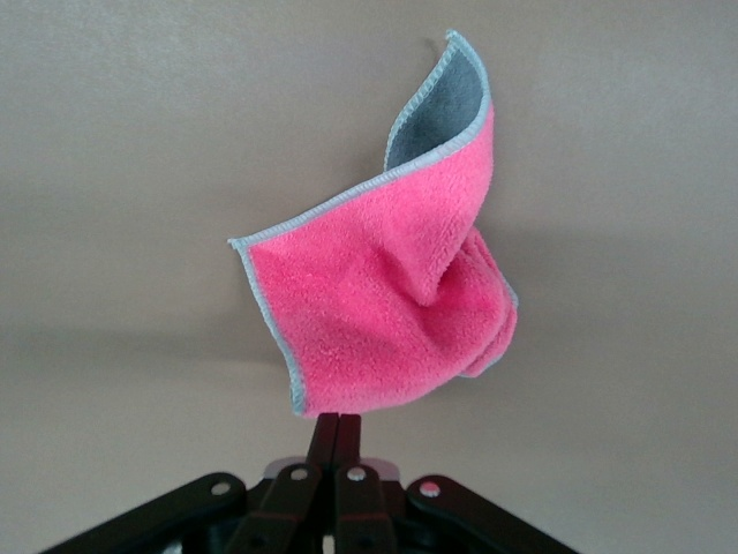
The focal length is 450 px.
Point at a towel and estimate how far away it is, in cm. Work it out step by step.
Position in the image: (385, 299)
Edges: (251, 284), (484, 195)
Span in the image = sqrt((484 - 251)**2 + (284 - 195)**2) = 249 px
True span ~ 13.3 cm
Depth = focal length * true span / span in the image = 450 * 13.3 / 249 = 24.0 cm
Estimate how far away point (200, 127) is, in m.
0.234
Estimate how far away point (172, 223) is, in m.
0.248
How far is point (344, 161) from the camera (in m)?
0.247
